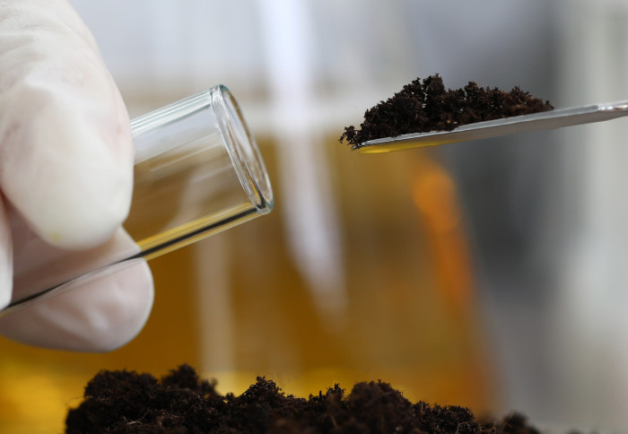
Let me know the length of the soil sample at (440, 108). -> Tip to tip, the soil sample at (440, 108) measures about 2.6 centimeters.
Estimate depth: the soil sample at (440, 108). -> From where the picture was taken, the soil sample at (440, 108) is about 9.6 centimeters away.
